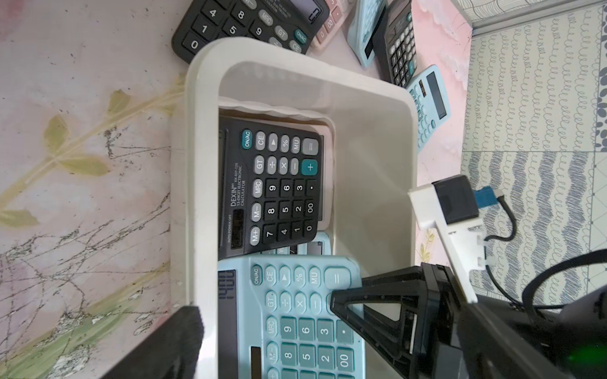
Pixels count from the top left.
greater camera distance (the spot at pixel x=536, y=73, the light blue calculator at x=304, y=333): the spot at pixel x=536, y=73
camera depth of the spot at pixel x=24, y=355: 225 millimetres
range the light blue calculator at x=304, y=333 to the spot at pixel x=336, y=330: 29 millimetres
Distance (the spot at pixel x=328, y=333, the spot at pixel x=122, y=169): 218 millimetres
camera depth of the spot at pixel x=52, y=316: 231 millimetres
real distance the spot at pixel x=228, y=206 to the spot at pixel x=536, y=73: 817 millimetres
